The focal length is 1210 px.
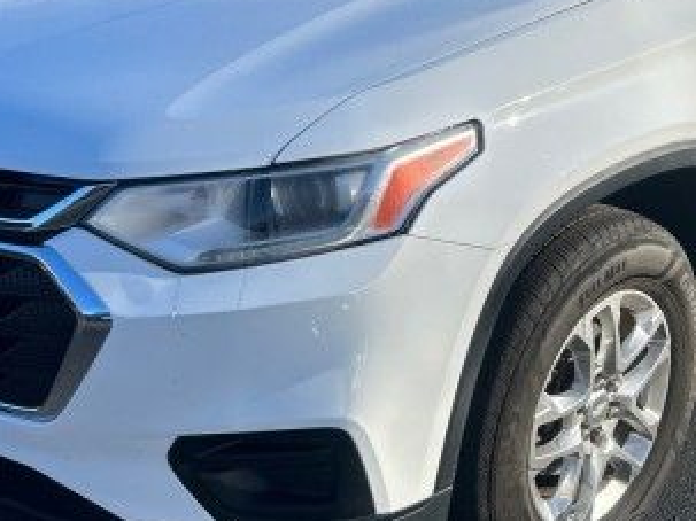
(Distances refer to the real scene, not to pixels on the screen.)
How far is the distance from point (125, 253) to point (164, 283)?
84mm

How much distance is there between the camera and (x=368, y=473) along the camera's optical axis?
2133 mm

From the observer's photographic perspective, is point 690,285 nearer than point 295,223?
No

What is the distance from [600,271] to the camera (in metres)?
2.39

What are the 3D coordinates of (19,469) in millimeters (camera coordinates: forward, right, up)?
(2316, -606, -386)

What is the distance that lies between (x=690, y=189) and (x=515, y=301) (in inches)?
27.9

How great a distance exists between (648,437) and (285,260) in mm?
1171

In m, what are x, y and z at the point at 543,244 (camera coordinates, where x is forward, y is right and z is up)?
(2.31, 0.38, 0.03)

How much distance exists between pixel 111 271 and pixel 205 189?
0.68 feet

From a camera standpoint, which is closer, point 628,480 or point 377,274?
point 377,274

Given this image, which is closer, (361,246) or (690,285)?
(361,246)

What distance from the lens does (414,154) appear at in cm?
209

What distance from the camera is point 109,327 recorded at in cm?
207

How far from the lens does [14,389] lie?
88.6 inches

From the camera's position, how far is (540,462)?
252cm

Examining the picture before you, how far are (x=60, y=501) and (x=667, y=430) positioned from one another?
1.39 meters

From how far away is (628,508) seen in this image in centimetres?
278

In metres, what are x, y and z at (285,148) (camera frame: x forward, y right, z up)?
(2.04, -0.10, 0.19)

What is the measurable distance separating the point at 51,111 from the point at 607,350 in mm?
1255

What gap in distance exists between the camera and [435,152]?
2.11 m

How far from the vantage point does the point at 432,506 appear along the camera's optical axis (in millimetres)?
2249
